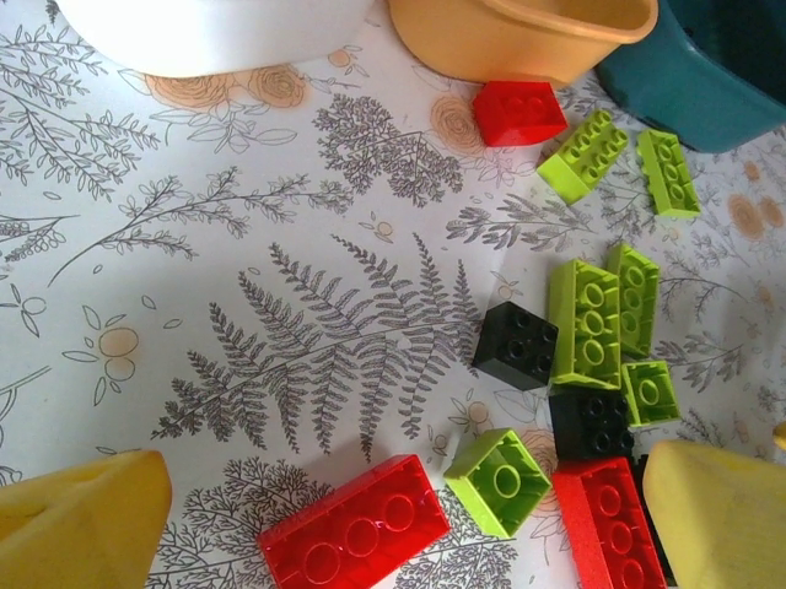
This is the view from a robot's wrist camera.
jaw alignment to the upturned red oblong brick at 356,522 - left by 2 centimeters, then down by 8 centimeters
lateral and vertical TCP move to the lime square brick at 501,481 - right by 4 centimeters, then down by 9 centimeters
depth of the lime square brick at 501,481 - 20 centimeters
